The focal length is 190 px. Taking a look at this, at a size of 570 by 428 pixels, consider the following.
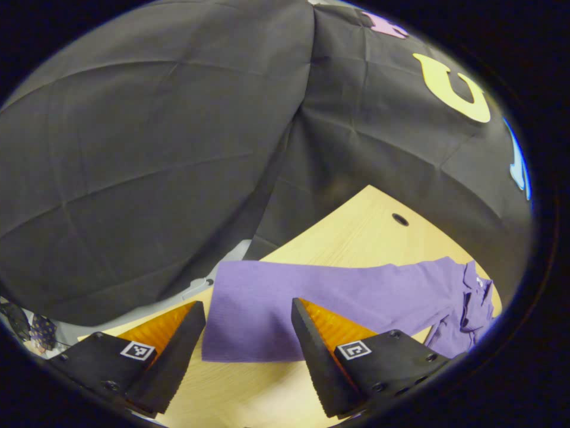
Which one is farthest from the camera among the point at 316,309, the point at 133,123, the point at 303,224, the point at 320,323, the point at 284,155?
the point at 303,224

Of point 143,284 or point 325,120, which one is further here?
point 325,120

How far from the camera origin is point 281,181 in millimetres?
974

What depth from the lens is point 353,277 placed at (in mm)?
235

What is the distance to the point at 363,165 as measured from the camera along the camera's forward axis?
2.341 ft

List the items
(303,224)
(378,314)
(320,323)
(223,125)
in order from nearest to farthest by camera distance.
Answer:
(320,323) < (378,314) < (223,125) < (303,224)

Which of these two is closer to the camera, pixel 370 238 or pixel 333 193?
pixel 370 238

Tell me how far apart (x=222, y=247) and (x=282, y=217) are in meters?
0.389

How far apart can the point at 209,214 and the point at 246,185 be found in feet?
0.676

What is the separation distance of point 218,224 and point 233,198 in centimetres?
14.0

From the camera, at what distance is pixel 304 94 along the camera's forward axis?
0.750m

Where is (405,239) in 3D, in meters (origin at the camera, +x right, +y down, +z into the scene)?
(0.268, 0.060, 0.353)

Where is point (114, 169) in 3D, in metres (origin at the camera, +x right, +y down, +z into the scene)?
(-0.421, -0.137, 0.321)

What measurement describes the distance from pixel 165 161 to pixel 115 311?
0.752 metres

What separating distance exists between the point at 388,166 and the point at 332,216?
470 millimetres

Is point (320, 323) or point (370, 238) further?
point (370, 238)

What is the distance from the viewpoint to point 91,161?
25.5 cm

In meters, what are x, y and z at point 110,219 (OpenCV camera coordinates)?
(-0.480, 0.015, 0.361)

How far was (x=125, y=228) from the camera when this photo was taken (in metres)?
0.415

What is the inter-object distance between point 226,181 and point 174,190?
0.683 ft

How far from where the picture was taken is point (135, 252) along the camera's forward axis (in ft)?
1.555

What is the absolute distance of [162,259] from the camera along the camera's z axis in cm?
58.7

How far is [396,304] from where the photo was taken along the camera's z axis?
204 millimetres
